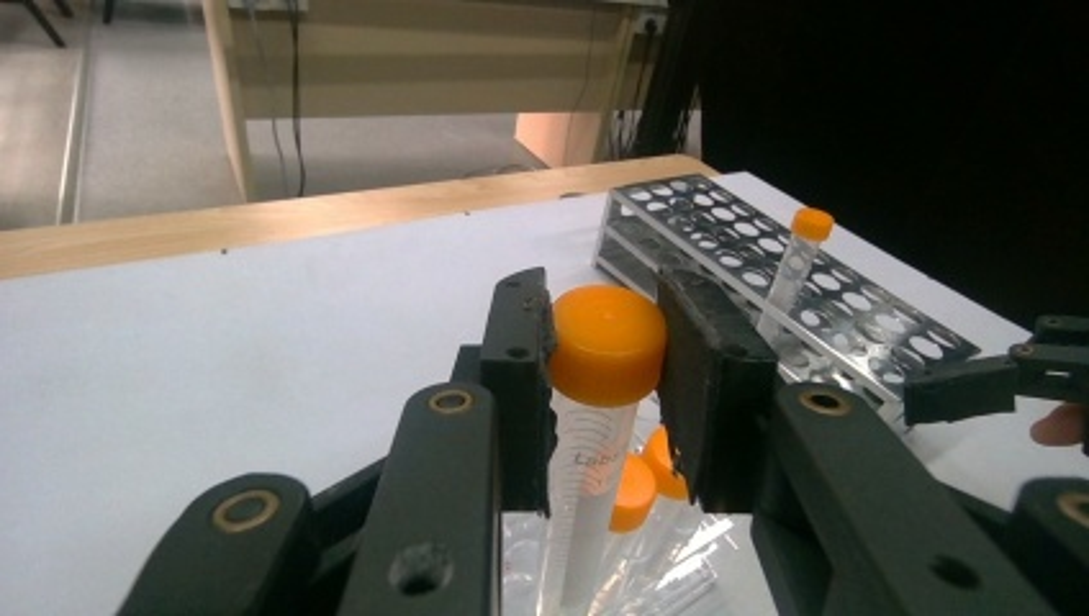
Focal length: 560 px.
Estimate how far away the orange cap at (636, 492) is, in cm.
16.2
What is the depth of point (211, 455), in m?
0.278
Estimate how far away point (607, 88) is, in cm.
189.7
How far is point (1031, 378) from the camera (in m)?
0.213
